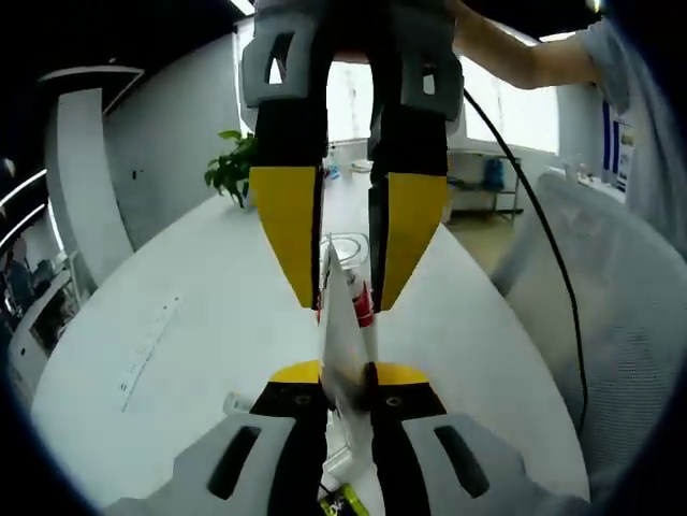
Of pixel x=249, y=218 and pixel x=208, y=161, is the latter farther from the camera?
Yes
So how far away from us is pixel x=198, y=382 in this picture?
21.6 cm.
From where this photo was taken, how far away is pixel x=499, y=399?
That's 16.5 cm.
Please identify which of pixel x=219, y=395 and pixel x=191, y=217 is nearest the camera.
Pixel x=219, y=395, I think.
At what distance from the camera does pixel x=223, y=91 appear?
Roughly 165.2 cm from the viewpoint.
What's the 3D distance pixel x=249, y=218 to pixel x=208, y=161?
Around 195.2 cm.
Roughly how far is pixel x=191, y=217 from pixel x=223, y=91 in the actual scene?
I'd say 176.3 cm.
